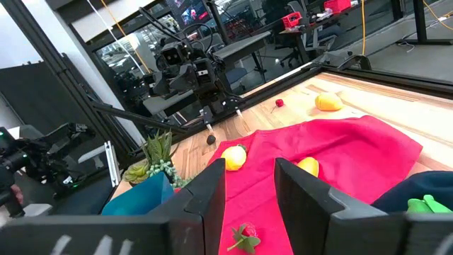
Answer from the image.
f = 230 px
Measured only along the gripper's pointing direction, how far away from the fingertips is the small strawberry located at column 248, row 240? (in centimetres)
Along where the gripper points, the separation between its tips and the small strawberry located at column 248, row 240 is 11.6 cm.

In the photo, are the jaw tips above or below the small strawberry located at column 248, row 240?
The jaw tips appear above the small strawberry located at column 248, row 240 in the photo.

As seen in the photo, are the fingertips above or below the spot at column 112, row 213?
The fingertips appear above the spot at column 112, row 213 in the photo.

